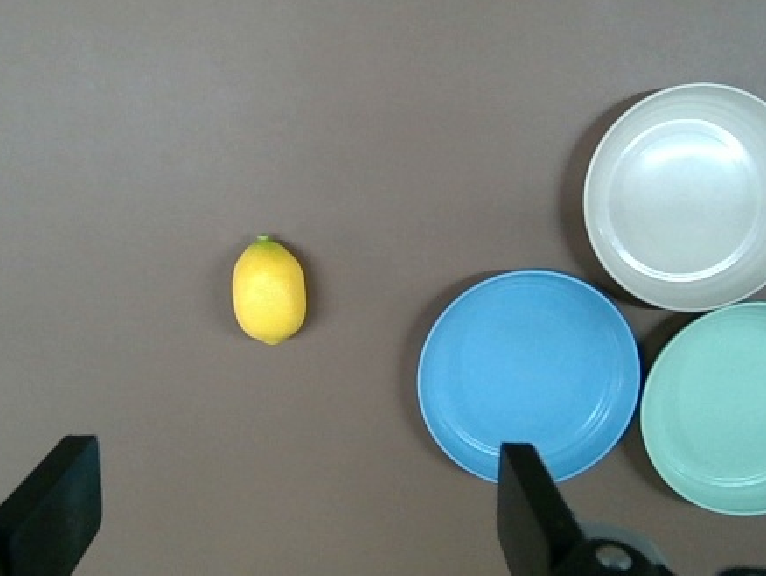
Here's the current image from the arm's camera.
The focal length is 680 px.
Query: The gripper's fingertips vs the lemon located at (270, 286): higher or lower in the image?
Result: Lower.
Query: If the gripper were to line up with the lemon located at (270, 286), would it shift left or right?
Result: Left.
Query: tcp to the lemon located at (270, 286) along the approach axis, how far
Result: 39.2 cm.
